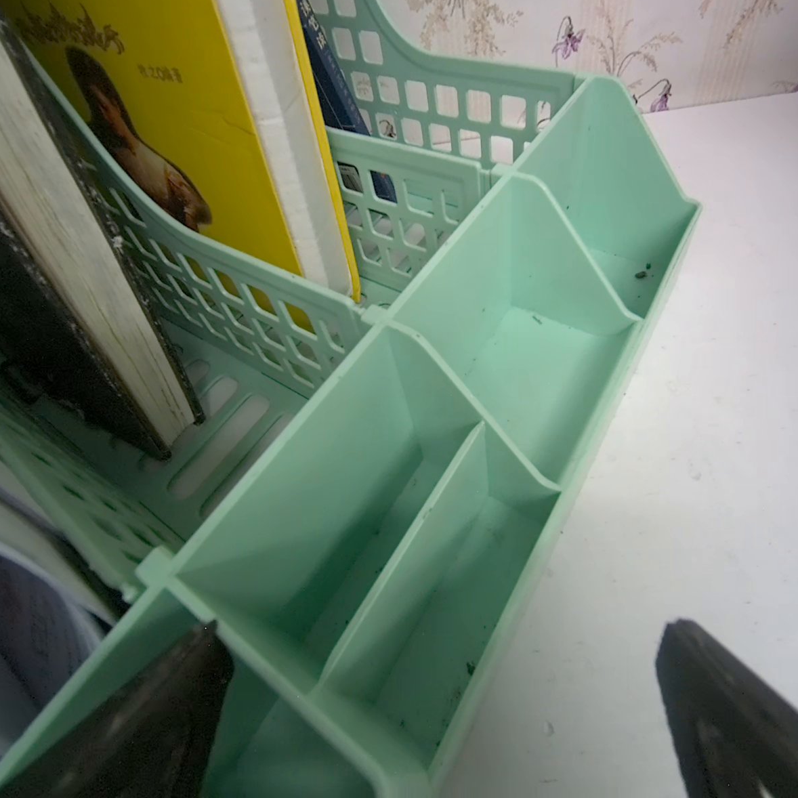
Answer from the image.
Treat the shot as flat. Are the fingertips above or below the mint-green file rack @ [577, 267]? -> below
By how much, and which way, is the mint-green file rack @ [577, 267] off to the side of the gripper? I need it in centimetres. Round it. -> 5 centimetres to the right
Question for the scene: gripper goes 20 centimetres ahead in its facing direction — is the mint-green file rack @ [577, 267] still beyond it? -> no
